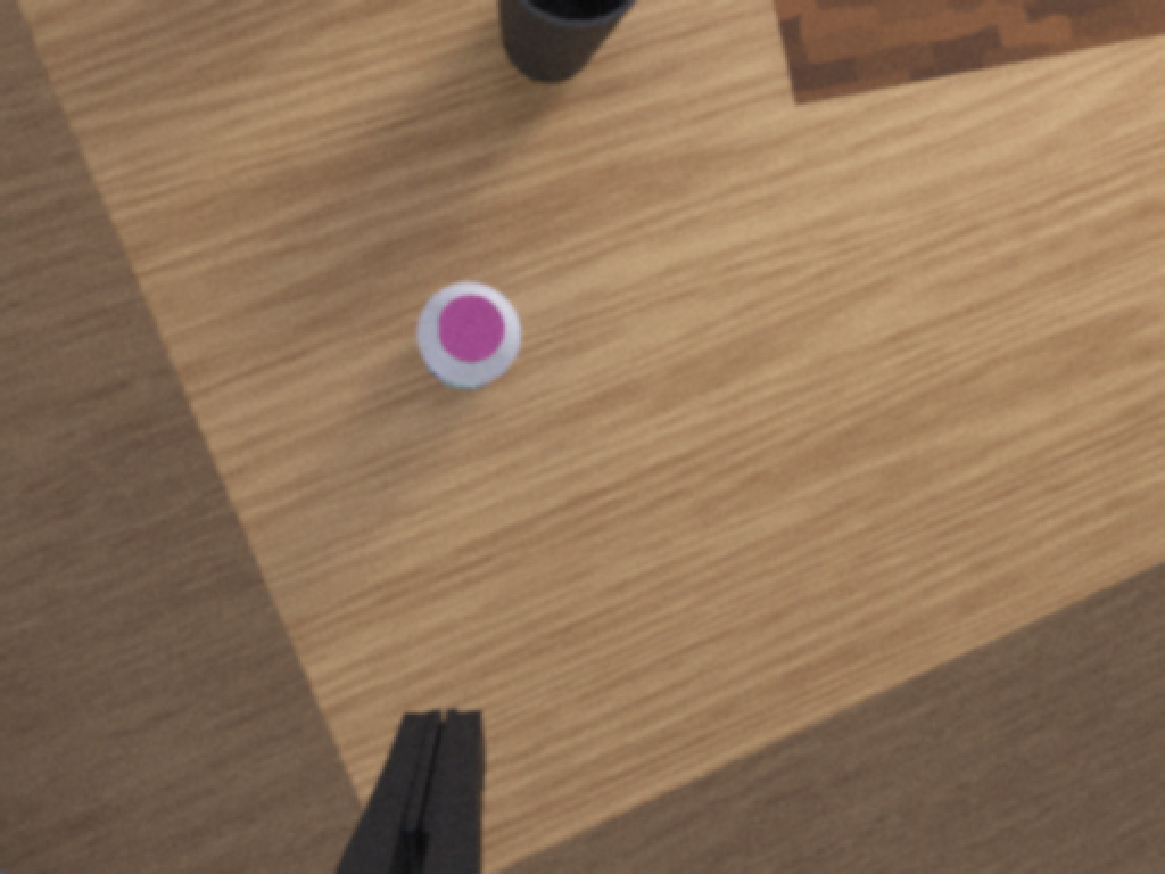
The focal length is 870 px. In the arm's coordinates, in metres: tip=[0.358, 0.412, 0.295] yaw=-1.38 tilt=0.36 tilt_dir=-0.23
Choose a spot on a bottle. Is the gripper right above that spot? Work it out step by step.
Bottle: pixel (467, 335)
Where the gripper would land: (445, 504)
Offset right in the image ~ 0.012 m
Offset up in the image ~ 0.088 m
Image right, in the arm's axes = (cos(yaw), sin(yaw)) = (cos(-1.38), sin(-1.38)) = (0.190, -0.982)
Image up, in the arm's axes = (-sin(yaw), cos(yaw)) = (0.982, 0.190)
Move = offset right * image right + offset up * image up = 0.012 * (0.190, -0.982) + 0.088 * (0.982, 0.190) = (0.089, 0.005) m
Target = tip + move = (0.358, 0.412) + (0.089, 0.005) = (0.447, 0.417) m
Length of the move = sqrt(0.089**2 + 0.005**2) = 0.089 m
Lined up (within 0.02 m)? 0.089 >= 0.02, so no
